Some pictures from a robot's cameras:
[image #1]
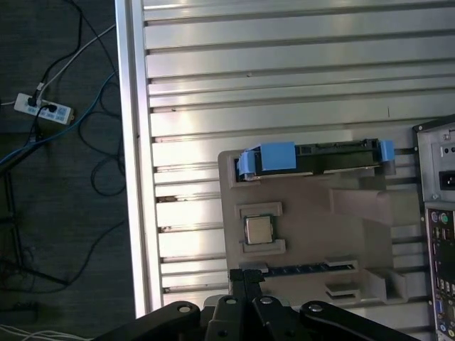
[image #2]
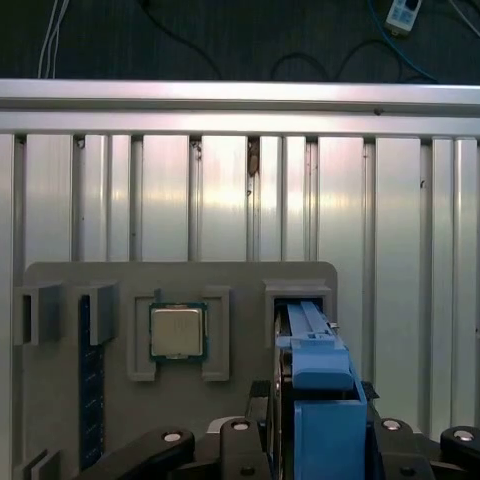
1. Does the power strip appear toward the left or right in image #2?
right
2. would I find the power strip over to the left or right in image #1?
left
